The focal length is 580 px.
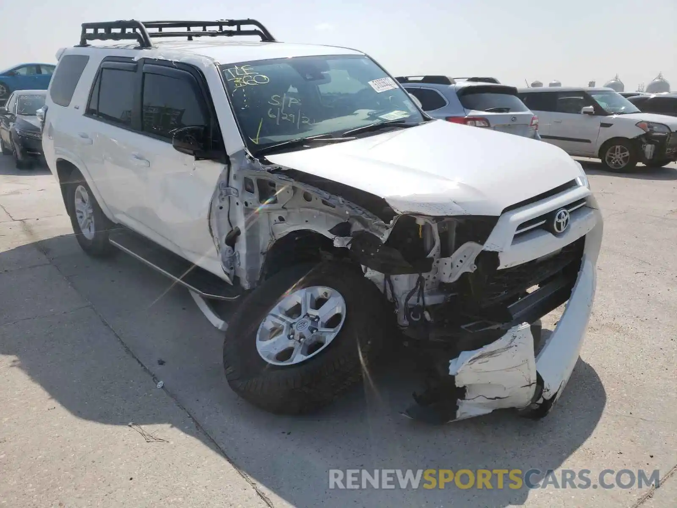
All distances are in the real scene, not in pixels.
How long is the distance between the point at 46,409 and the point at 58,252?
3268 mm

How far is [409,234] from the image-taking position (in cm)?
302

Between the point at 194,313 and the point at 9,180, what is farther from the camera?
the point at 9,180

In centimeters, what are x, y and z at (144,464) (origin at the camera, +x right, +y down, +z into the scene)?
(-98, 106, 295)

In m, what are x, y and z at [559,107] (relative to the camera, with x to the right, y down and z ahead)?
(4.64, -3.07, 12.20)

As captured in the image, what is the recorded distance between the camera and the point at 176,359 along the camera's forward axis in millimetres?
4008

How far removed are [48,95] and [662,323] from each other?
6242 millimetres

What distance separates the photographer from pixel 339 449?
3.03 meters

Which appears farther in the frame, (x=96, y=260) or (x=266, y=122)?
(x=96, y=260)

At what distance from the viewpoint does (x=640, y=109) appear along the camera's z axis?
1585cm

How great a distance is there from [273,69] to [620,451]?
3.23 m

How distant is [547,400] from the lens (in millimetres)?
2984

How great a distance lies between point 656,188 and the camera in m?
9.46

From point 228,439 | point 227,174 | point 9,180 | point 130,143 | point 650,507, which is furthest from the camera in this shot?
point 9,180

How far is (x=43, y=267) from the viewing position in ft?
19.1

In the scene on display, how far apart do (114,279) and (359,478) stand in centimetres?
355

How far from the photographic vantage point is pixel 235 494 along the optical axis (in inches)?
107

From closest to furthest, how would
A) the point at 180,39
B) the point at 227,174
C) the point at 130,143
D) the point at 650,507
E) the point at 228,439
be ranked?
the point at 650,507
the point at 228,439
the point at 227,174
the point at 130,143
the point at 180,39

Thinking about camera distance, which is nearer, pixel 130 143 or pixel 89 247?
pixel 130 143

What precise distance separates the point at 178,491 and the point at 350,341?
1.10m

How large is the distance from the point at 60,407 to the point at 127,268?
2.49 m

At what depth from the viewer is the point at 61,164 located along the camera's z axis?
6074 mm

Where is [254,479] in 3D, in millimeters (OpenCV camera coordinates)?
(-406, 1096, 2824)
